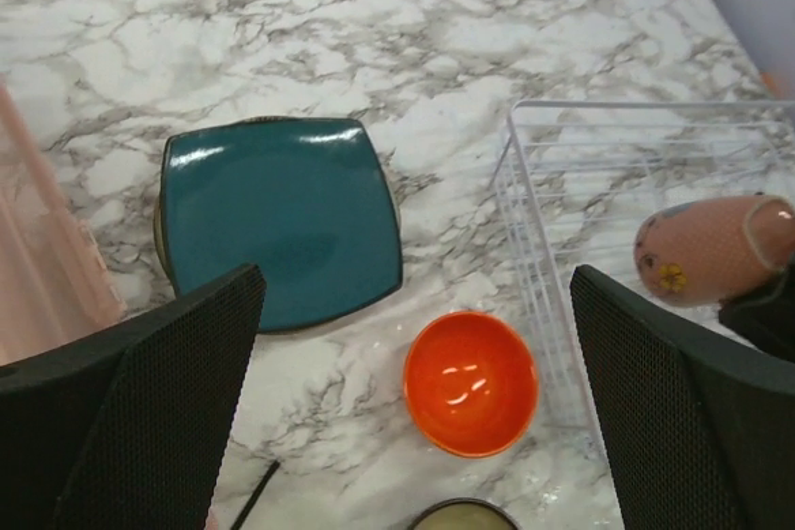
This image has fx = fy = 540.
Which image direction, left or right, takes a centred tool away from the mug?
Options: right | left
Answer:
left
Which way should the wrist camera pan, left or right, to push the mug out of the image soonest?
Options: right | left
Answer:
left
